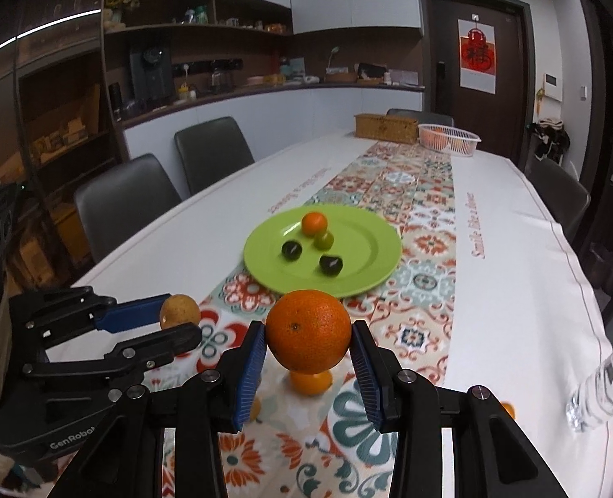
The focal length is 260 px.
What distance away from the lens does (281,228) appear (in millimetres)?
403

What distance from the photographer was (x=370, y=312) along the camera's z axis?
27.1 cm

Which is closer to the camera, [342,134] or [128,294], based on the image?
[128,294]

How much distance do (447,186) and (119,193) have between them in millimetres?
988

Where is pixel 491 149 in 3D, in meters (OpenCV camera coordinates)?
(1.634, -0.903, 1.735)

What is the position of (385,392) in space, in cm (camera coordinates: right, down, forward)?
(2.4, 4.3, 6.7)

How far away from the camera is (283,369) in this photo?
8.79 inches

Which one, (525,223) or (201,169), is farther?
(201,169)

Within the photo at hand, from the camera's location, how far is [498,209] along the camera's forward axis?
45.0 centimetres

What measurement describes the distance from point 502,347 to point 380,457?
17.7cm

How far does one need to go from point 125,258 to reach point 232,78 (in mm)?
1590

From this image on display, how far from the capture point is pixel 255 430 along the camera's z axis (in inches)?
6.83

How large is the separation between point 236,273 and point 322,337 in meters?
0.267

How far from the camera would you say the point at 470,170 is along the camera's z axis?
657 millimetres

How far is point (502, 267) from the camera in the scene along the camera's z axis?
12.07 inches

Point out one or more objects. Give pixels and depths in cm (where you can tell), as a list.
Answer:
- white tablecloth (514,287): 27.1 cm
- bottle (602,384)
- small orange (310,382): 18.8 cm

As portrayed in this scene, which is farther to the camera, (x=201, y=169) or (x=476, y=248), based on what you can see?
(x=201, y=169)

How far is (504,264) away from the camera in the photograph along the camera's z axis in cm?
31.1
